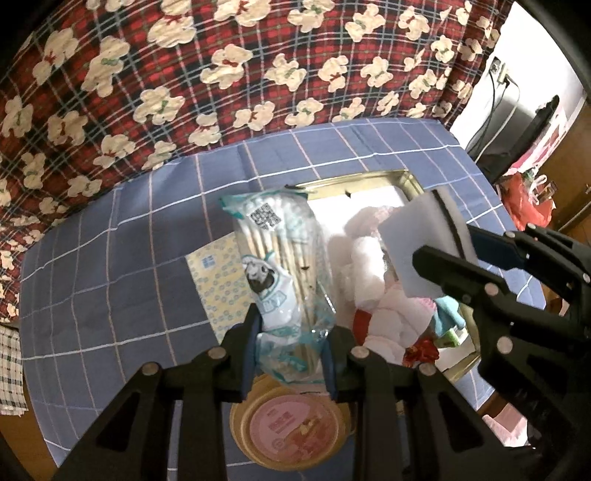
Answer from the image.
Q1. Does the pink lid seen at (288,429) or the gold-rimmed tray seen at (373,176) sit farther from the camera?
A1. The gold-rimmed tray

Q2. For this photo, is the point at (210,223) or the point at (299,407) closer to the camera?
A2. The point at (299,407)

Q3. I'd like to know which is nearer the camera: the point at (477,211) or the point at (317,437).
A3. The point at (317,437)

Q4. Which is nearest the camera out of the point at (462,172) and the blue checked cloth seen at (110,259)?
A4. The blue checked cloth seen at (110,259)

